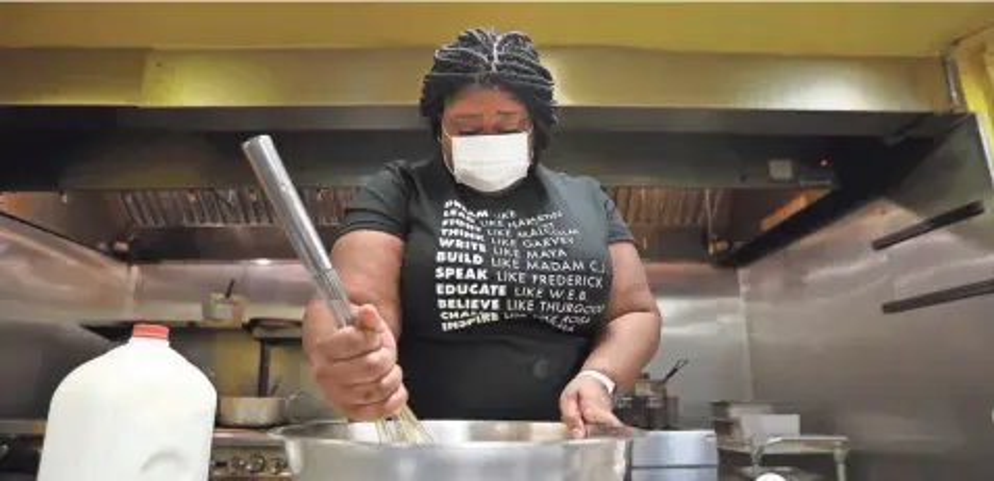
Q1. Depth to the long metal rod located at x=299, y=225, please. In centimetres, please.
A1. 105.1 cm.

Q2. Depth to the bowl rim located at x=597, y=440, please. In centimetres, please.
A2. 107.5 cm.

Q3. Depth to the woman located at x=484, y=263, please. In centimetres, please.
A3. 170.7 cm.

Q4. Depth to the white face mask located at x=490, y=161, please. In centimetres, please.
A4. 181.5 cm.

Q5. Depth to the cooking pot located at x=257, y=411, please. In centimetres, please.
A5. 420.8 cm.

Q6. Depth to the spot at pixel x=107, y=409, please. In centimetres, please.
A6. 113.4 cm.

